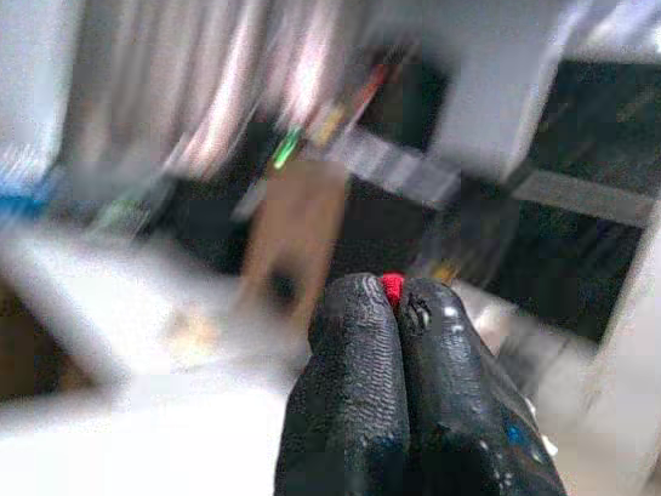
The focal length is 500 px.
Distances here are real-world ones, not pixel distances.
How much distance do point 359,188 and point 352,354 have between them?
82.8 centimetres

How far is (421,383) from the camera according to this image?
6.4cm

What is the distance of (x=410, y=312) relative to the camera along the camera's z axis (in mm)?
79

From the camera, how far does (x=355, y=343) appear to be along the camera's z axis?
6.9cm

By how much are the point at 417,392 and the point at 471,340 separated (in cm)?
1.5

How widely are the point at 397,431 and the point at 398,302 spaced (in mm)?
28

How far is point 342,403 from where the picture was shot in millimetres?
60

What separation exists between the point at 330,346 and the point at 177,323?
0.867 metres

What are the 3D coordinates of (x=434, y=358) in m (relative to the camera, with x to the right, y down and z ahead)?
(0.014, 0.015, 0.067)

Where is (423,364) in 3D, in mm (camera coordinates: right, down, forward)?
(13, 16, 66)

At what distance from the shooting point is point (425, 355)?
68 mm

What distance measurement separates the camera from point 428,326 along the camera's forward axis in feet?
0.242

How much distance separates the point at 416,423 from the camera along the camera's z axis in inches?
2.35

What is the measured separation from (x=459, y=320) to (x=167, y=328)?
851mm

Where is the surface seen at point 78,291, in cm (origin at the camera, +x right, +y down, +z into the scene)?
(-46.6, 8.1, 91.9)

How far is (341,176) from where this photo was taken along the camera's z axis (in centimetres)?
88.8

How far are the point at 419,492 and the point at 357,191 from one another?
2.746 feet

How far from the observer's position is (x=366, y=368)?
64 mm
